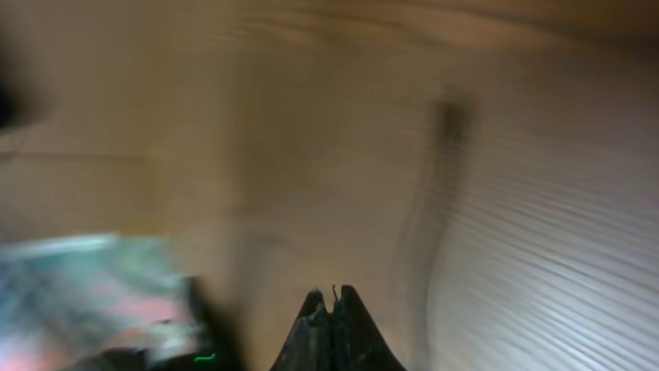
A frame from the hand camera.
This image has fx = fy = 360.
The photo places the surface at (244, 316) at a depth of 45.9 cm.
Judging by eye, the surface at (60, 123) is 77.2 cm from the camera.
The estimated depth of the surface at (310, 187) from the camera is 32.9 cm.
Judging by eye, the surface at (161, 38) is 83.2 cm from the camera.
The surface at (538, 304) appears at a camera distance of 16.7 cm.
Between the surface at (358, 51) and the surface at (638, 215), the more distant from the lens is the surface at (358, 51).
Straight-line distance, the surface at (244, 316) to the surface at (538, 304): 37.5 cm.
